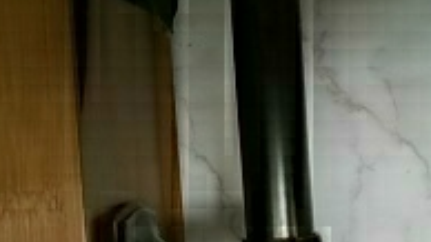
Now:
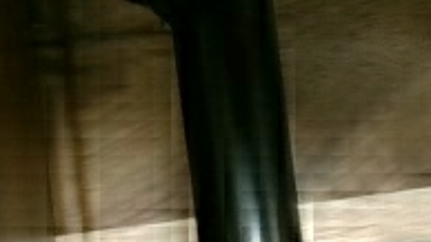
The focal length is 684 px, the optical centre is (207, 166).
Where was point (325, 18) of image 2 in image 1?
out of view
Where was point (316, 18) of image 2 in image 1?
out of view
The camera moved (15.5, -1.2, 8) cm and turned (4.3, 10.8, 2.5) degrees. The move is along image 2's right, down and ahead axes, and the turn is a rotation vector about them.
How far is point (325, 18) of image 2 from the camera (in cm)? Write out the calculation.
Match in image 1: out of view, so can't triangulate
Depth by eye ≈ 20.3 cm
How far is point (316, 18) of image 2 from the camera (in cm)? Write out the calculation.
Match in image 1: out of view, so can't triangulate
Depth by eye ≈ 20.3 cm
